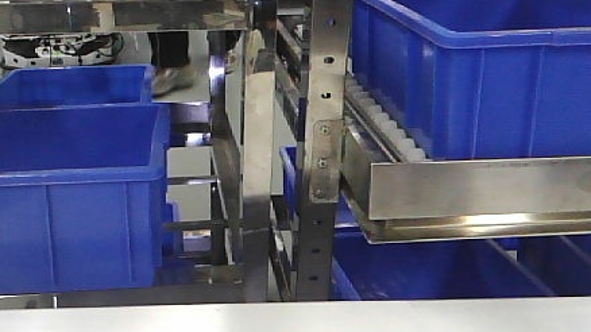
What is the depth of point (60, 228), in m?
0.86
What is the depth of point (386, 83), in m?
0.99
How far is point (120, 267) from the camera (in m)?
0.88
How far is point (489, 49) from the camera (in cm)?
72.6
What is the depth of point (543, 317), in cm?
78.1
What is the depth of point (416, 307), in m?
0.80
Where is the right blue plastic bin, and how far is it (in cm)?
(495, 65), 74.3 cm
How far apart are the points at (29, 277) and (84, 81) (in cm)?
75.9
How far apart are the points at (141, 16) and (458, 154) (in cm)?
39.9
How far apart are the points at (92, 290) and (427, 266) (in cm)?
80.8
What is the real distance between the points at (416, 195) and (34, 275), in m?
0.50
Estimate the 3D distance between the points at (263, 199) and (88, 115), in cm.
35.7
